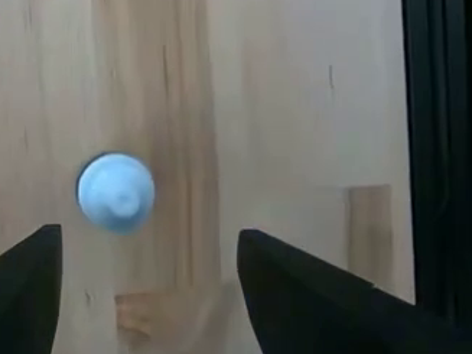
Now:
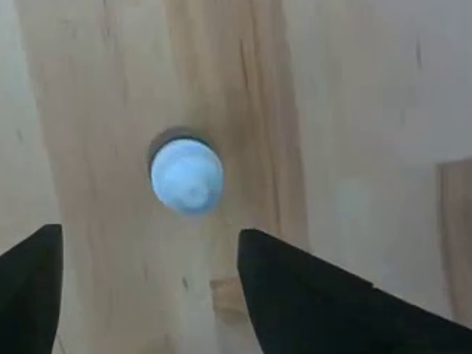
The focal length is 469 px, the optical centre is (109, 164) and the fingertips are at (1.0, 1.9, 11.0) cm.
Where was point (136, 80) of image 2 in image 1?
[55, 73]
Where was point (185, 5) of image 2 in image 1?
[112, 1]
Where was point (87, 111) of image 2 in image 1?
[0, 100]
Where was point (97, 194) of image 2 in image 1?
[0, 193]
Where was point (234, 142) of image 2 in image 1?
[153, 152]
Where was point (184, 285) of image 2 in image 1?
[86, 300]
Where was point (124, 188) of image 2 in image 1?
[32, 189]
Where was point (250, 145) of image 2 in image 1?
[169, 156]
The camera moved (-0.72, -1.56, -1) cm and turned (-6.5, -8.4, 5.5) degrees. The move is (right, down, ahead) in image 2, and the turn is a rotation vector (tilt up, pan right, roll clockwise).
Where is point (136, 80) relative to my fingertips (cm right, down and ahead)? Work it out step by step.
Match in image 1: (55, 73)
Lens distortion: small
Corrected for the turn = (55, 73) rotated by (6.5, 8.4, -5.5) degrees = (112, 20)
Disparity in y = 20 - 80 = -60 px
Pixels from centre = 20 - 164 = -144 px
Depth = (focal length · move down - pixels from centre · move ahead) / disparity = (469 · (-1.56) - (-144) · (-1)) / (-60) = (-731.64 - 144) / (-60) = -875.64 / (-60) = 14.6 cm
Right of the camera = (x - centre x) · depth / focal length = (136 - 109) · 14.6 / 469 = 0.8 cm
Down from the camera = (y - centre y) · depth / focal length = (80 - 164) · 14.6 / 469 = -2.6 cm
From the fingertips = (right, down, depth) - fingertips = (0.8, -2.6, 14.6) - (1.0, 1.9, 11.0) = (-0.2, -4.5, 3.6) cm
Would closing now pinch that exact spot? no
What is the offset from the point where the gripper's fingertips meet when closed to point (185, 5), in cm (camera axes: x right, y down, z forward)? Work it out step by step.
Match in image 1: (112, 1)
Lens distortion: small
Corrected for the turn = (112, 1) rotated by (6.5, 8.4, -5.5) degrees = (164, -66)
Disparity in y = -66 - 5 = -71 px
Pixels from centre = -66 - 164 = -230 px
Depth = (focal length · move down - pixels from centre · move ahead) / disparity = (469 · (-1.56) - (-230) · (-1)) / (-71) = (-731.64 - 230) / (-71) = -961.64 / (-71) = 13.5 cm
Right of the camera = (x - centre x) · depth / focal length = (185 - 109) · 13.5 / 469 = 2.2 cm
Down from the camera = (y - centre y) · depth / focal length = (5 - 164) · 13.5 / 469 = -4.6 cm
From the fingertips = (right, down, depth) - fingertips = (2.2, -4.6, 13.5) - (1.0, 1.9, 11.0) = (1.2, -6.5, 2.5) cm
Would closing now pinch that exact spot? no
